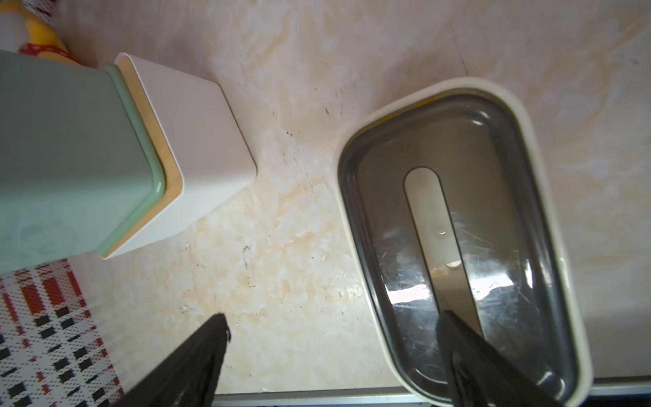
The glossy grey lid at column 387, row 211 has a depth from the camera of 6.3 inches.
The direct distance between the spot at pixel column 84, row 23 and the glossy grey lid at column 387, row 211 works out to 22.7 inches.
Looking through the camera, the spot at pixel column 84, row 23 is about 15.0 inches away.
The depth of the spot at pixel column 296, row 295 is 11.6 inches.
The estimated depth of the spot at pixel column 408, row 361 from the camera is 6.7 inches.
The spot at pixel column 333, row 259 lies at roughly 10.4 inches from the camera.
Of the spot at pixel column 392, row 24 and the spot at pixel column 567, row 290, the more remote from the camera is the spot at pixel column 392, row 24.
